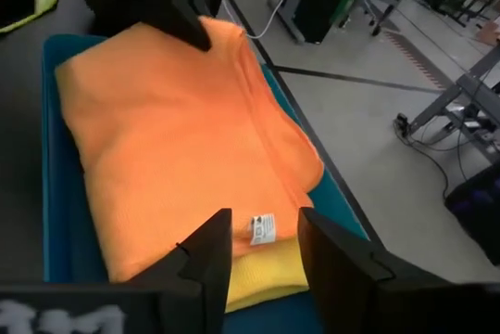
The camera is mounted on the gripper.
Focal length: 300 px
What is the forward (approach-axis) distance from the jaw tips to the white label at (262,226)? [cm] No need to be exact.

About 9 centimeters.

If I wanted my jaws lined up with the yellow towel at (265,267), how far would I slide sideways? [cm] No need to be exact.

1 centimeter right.

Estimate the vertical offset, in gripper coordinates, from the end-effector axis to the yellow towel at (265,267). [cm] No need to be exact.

Move the gripper 8 centimeters down.

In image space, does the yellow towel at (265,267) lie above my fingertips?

No.

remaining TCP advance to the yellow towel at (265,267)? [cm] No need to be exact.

About 7 centimeters.

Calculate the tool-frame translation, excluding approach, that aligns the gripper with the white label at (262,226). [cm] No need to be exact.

The gripper should go 1 centimeter right and 6 centimeters down.

